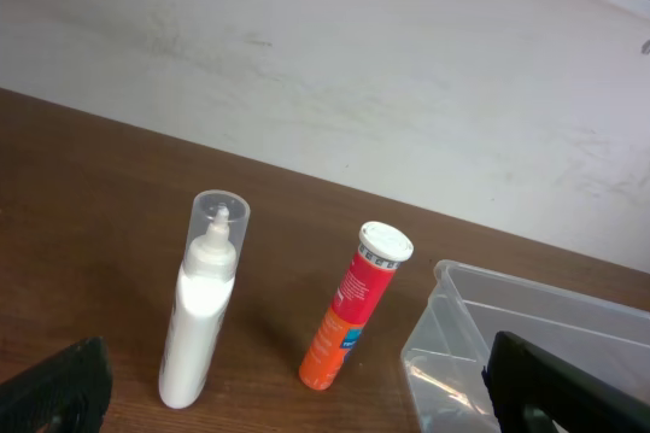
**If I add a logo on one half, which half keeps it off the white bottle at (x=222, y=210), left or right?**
right

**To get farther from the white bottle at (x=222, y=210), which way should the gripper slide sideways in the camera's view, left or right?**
right

